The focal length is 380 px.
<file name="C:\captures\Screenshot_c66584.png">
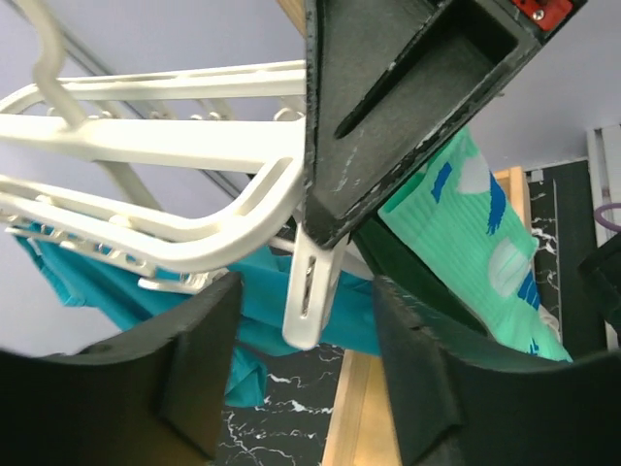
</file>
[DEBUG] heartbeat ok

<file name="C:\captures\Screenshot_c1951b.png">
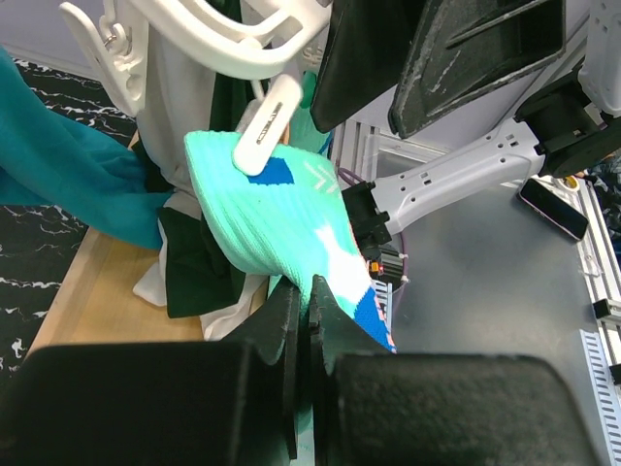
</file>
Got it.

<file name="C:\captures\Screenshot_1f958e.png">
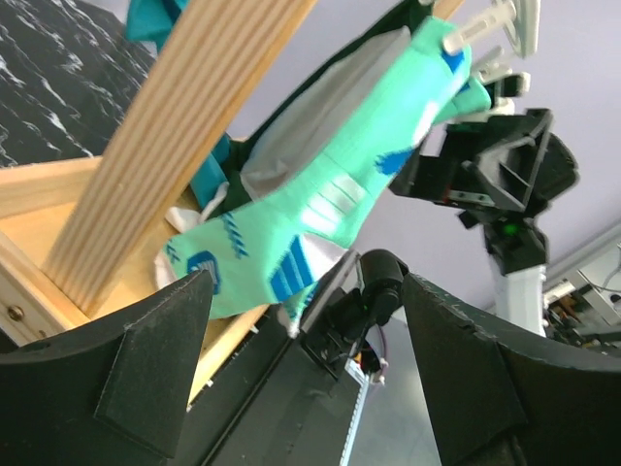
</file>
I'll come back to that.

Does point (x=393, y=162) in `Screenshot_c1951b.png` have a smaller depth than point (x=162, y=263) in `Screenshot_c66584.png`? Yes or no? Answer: no
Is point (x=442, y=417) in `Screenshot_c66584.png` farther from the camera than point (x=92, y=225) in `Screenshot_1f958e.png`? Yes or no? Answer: no
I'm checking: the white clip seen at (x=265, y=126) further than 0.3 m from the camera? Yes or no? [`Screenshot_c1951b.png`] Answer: no
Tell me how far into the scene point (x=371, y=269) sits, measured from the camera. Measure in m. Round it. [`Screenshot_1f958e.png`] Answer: 0.52
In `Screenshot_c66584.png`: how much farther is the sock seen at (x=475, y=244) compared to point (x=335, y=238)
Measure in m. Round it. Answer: 0.15
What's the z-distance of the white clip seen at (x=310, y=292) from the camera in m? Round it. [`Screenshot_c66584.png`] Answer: 0.14
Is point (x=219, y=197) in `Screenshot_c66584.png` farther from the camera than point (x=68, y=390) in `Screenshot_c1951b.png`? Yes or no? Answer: yes
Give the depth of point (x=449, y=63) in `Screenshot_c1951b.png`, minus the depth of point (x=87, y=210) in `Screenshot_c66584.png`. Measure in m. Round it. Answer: -0.03
